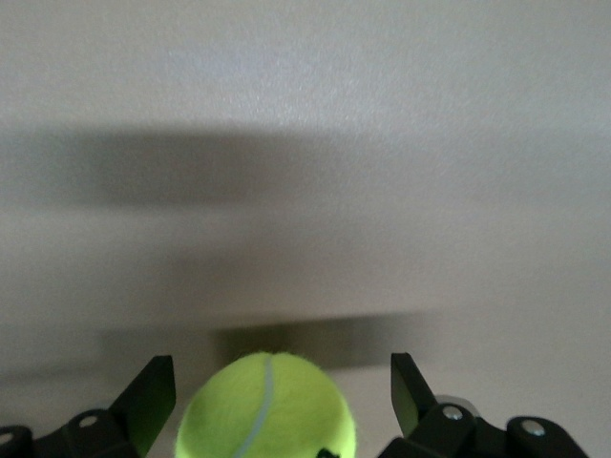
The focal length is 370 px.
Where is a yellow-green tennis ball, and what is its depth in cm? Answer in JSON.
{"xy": [270, 405], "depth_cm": 12.2}
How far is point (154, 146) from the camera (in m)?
0.142
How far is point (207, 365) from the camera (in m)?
0.165
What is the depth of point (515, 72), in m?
0.151
